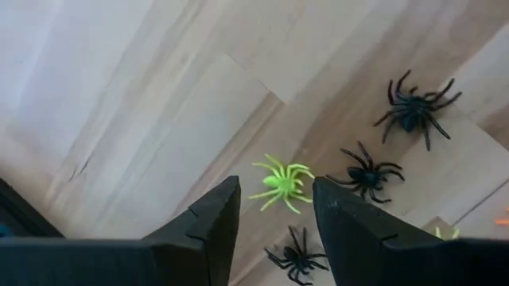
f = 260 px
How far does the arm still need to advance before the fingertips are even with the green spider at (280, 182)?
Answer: roughly 0.023 metres
